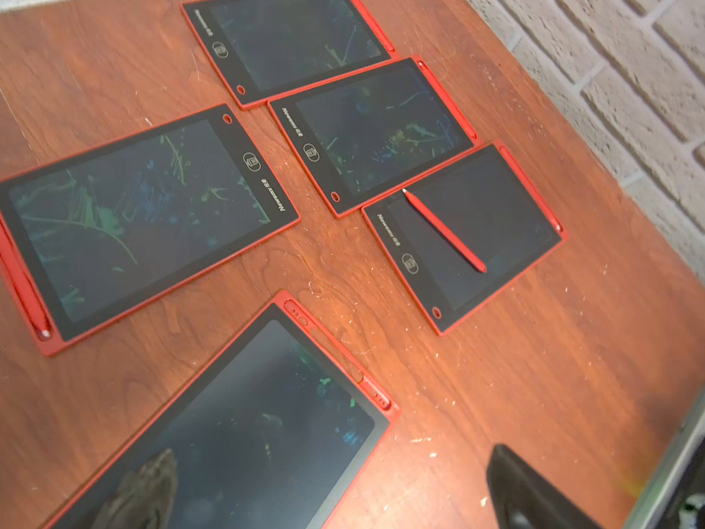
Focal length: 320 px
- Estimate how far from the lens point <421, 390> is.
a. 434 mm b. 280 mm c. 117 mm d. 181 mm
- b
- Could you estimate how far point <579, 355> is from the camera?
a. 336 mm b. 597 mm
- a
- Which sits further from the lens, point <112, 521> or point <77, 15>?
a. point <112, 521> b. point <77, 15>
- b
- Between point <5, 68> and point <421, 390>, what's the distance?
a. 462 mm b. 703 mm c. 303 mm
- a
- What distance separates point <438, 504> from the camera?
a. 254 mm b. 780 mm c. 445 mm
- a
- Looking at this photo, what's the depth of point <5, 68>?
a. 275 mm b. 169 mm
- a
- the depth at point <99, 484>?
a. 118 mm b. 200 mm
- b
